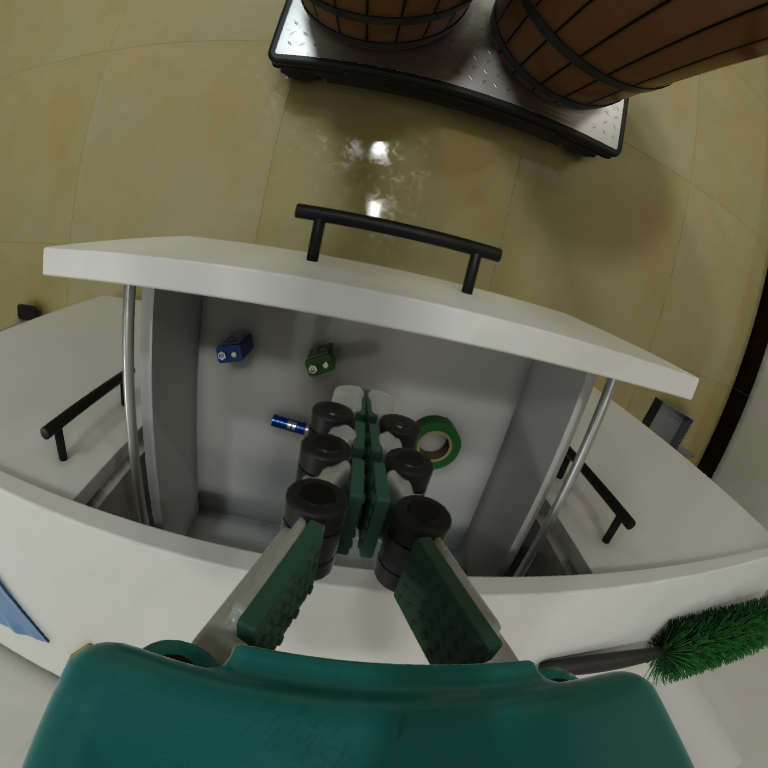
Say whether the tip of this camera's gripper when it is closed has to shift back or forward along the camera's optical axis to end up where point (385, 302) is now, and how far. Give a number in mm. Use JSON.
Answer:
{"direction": "forward", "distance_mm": 47}

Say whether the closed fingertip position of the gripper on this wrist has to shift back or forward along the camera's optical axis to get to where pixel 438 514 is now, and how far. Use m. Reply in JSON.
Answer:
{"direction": "back", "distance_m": 0.058}

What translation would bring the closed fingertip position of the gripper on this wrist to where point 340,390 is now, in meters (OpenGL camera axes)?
(-0.008, 0.016, -0.002)

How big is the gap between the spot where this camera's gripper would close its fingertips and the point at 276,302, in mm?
87

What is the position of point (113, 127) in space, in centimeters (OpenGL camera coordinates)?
(-74.3, 70.4, -72.8)

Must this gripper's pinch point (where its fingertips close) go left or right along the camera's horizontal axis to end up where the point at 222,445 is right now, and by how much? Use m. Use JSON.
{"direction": "left", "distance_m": 0.187}

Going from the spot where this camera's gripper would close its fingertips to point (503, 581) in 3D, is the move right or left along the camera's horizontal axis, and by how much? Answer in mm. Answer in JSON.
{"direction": "right", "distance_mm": 101}

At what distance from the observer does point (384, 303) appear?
0.20m

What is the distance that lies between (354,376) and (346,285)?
0.768ft

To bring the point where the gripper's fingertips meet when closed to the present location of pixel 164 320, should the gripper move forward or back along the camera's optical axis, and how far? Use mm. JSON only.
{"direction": "forward", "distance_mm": 150}

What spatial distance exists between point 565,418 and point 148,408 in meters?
0.38

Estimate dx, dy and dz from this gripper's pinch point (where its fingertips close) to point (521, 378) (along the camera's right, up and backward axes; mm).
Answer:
(168, 25, -286)

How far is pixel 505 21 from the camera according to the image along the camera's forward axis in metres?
0.51

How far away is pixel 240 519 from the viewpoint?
48.2cm

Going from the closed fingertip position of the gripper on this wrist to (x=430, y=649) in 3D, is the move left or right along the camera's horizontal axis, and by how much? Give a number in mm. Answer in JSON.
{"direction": "right", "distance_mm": 19}

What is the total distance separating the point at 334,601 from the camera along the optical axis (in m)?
0.24

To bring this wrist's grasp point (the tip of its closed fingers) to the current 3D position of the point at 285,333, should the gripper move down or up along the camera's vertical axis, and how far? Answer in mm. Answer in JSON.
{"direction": "up", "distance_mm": 71}

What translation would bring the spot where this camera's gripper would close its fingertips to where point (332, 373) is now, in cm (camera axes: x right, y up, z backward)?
(-4.6, 2.9, -27.1)

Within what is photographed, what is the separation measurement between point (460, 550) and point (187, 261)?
49.9 cm

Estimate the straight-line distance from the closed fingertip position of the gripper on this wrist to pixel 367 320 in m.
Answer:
0.07
